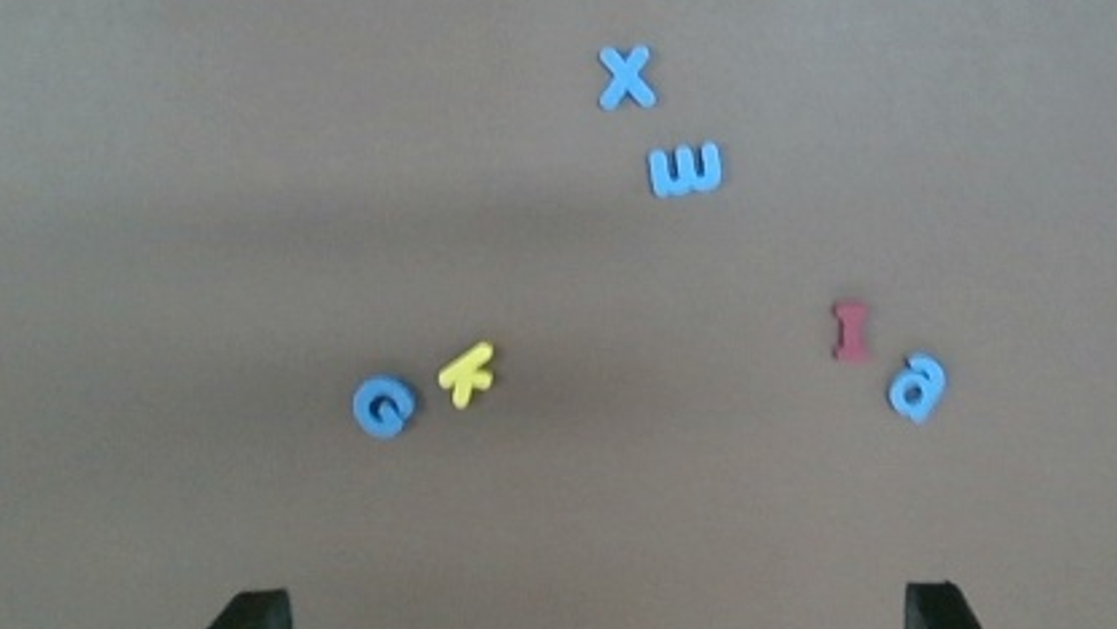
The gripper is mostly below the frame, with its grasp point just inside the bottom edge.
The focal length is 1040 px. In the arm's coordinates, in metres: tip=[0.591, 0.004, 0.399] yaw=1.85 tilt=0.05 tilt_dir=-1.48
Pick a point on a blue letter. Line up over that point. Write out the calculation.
Blue letter: pixel (922, 381)
Where the gripper would land: (677, 255)
Offset right in the picture ≈ 0.131 m
Offset up in the picture ≈ -0.069 m
Picture right, in the arm's axes = (cos(yaw), sin(yaw)) = (cos(1.85), sin(1.85)) = (-0.276, 0.961)
Picture up, in the arm's axes = (-sin(yaw), cos(yaw)) = (-0.961, -0.276)
Move = offset right * picture right + offset up * picture up = 0.131 * (-0.276, 0.961) + (-0.069) * (-0.961, -0.276) = (0.030, 0.145) m
Goal = tip + move = (0.591, 0.004) + (0.030, 0.145) = (0.621, 0.149) m
Distance to move = sqrt(0.030^2 + 0.145^2) = 0.148 m
Lined up before the move (within 0.02 m)? 0.148 >= 0.02, so no
